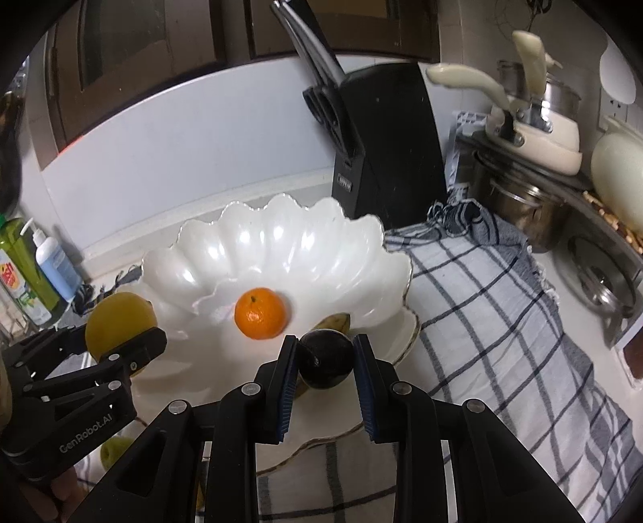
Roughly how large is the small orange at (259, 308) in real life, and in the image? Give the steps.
True span ≈ 4.5 cm
Edge pixels: (255, 288), (265, 338)
Span in the image = √((265 - 255)² + (338 - 288)²) = 51 px
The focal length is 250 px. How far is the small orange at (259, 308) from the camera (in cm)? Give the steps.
Depth = focal length × true span / span in the image = 250 × 4.5 / 51 = 22.1 cm
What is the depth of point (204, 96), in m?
0.240
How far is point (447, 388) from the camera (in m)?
0.177
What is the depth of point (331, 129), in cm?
26.3
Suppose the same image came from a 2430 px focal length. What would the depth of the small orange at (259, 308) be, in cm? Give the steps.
Depth = focal length × true span / span in the image = 2430 × 4.5 / 51 = 214.4 cm
